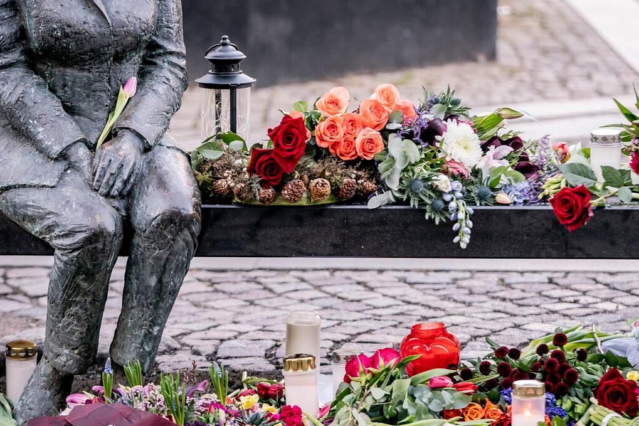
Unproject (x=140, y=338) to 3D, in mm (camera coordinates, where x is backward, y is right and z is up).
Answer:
(-5059, -564, -395)

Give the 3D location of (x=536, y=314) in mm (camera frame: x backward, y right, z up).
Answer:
(-6341, 865, -405)

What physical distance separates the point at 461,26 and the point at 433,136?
565cm

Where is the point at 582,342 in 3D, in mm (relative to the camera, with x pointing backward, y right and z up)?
(-5317, 879, -432)

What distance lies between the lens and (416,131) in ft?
17.5

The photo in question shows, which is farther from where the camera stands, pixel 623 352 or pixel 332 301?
pixel 332 301

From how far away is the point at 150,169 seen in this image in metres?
5.09

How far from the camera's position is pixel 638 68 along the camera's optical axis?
10513 mm

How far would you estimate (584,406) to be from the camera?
197 inches

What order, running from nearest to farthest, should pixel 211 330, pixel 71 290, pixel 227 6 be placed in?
1. pixel 71 290
2. pixel 211 330
3. pixel 227 6

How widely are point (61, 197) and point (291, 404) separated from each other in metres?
0.96

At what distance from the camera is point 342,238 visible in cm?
520

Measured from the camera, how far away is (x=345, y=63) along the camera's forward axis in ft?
34.6

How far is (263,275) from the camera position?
7.05m

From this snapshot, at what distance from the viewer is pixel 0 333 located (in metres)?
6.25

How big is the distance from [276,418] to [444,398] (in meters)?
0.53

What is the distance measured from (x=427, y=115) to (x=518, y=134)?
37cm

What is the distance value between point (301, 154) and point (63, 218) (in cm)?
80

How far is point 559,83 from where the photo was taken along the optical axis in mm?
10158

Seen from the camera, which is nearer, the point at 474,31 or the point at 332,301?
the point at 332,301

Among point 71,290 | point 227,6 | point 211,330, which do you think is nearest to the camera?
point 71,290

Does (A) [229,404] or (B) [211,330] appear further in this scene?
(B) [211,330]

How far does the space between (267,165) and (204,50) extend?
5.06 meters
